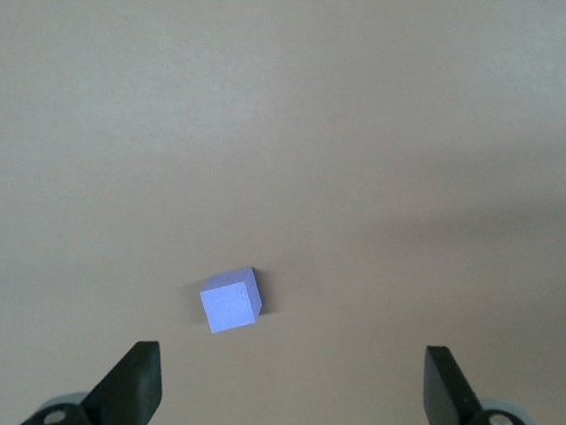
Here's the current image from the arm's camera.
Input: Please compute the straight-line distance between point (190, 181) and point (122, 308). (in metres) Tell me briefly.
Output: Between point (190, 181) and point (122, 308), the distance is 0.215 m.
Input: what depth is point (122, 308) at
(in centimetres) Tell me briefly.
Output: Point (122, 308) sits 67.7 cm from the camera.
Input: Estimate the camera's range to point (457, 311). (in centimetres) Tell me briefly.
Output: From the lens, point (457, 311) is about 62.8 cm away.
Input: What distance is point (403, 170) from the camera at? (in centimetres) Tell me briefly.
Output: Point (403, 170) lies at roughly 59.7 cm from the camera.
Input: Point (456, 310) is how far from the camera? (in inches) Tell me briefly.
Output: The z-distance from the camera to point (456, 310) is 24.7 in.
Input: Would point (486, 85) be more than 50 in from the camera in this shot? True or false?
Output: false
